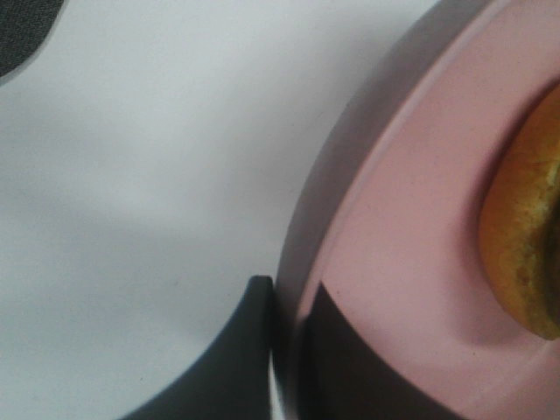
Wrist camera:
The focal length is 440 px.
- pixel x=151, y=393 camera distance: 9 inches.
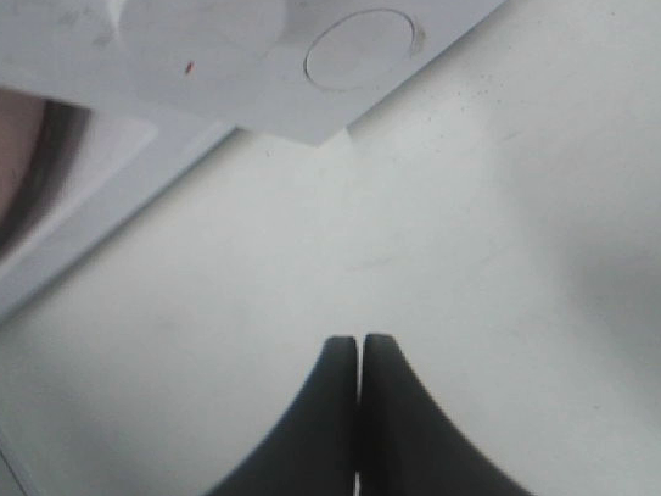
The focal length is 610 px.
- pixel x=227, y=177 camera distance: 11 inches.
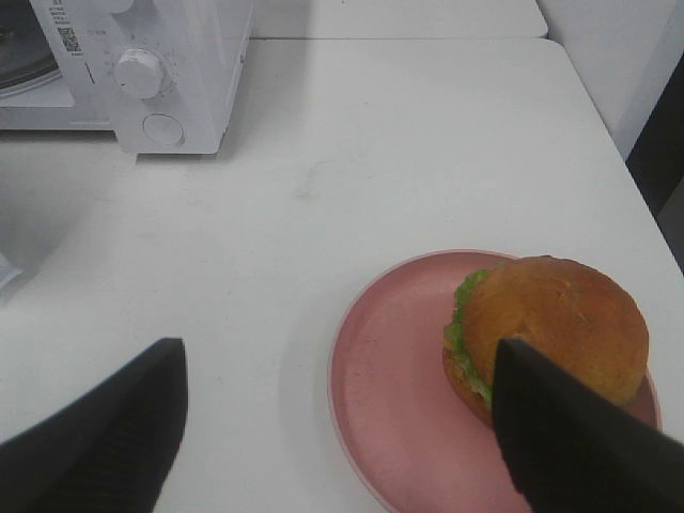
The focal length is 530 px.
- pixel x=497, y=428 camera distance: 5 inches.
